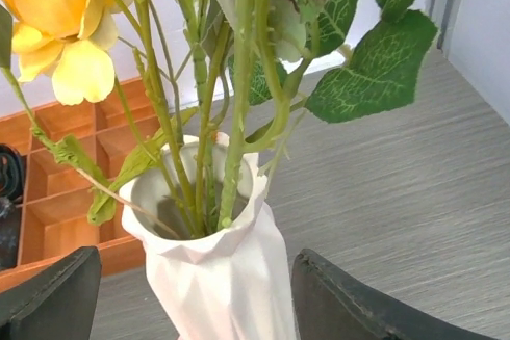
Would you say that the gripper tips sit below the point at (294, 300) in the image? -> no
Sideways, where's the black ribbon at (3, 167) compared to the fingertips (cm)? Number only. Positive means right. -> -22.2
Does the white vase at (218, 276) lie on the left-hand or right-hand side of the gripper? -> right
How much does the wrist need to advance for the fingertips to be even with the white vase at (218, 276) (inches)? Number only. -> 1.1
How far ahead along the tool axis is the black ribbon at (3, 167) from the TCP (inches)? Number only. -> 10.9
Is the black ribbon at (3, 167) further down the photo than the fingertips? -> no
